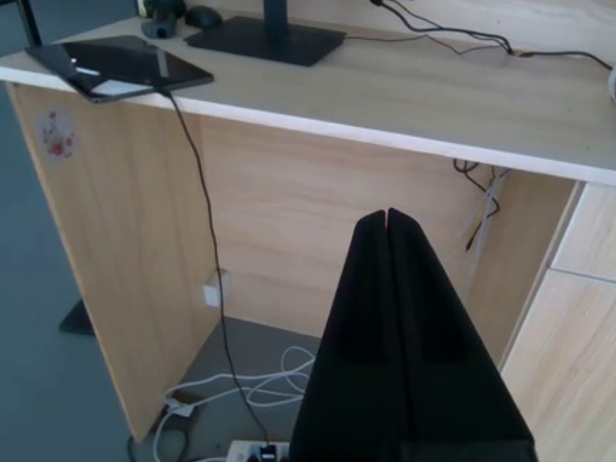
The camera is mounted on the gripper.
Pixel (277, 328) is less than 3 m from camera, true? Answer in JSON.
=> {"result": true}
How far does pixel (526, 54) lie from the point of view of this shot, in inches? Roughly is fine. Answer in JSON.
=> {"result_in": 34}
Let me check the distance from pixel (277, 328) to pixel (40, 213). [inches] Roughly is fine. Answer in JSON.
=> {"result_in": 46}
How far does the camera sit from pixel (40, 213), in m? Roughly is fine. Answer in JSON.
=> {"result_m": 2.05}
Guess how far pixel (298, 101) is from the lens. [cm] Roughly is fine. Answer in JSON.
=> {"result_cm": 59}
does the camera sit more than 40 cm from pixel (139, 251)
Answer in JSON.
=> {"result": true}
